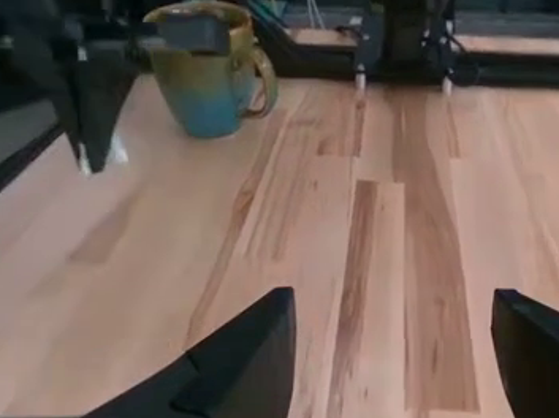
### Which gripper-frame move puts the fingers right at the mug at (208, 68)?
14.1 cm left; 2.2 cm up; 37.9 cm forward

